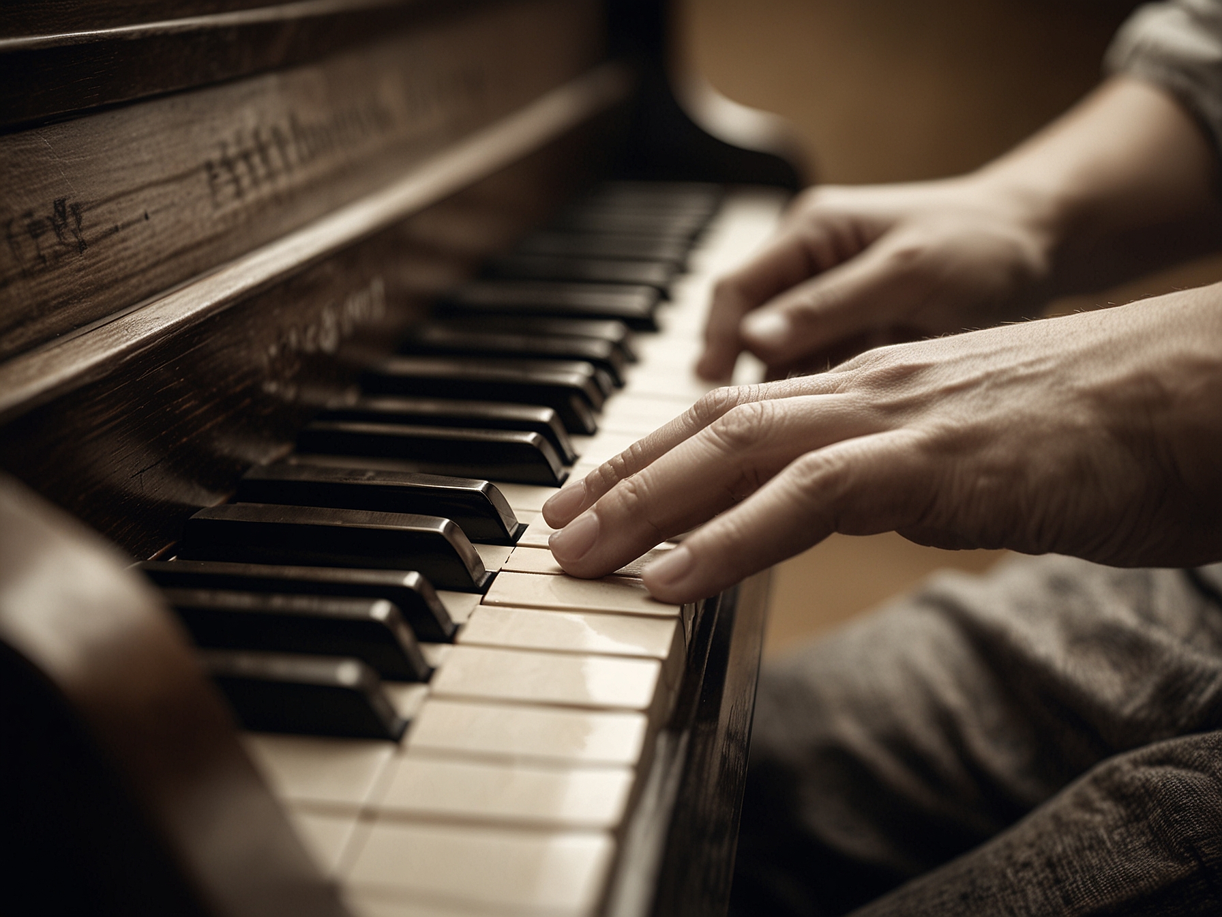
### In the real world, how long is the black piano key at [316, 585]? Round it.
8 centimetres

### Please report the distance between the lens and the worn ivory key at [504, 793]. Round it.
27 centimetres

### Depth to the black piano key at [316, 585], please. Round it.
32 centimetres

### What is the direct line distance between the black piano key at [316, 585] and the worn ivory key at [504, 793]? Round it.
8 centimetres

